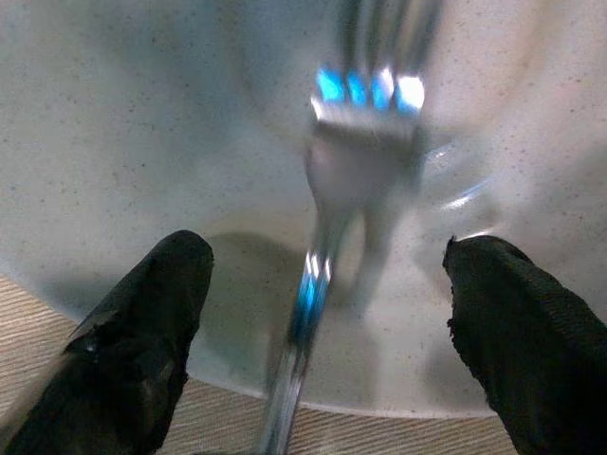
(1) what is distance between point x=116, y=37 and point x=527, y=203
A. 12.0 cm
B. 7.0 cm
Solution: A
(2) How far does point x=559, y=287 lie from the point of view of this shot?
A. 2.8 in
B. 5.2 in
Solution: A
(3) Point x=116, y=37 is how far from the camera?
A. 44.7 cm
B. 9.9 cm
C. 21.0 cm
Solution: B
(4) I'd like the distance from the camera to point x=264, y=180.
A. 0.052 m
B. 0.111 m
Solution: B
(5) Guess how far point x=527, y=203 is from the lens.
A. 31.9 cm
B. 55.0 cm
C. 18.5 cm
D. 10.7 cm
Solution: D
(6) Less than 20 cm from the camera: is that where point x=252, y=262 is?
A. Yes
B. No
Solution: A
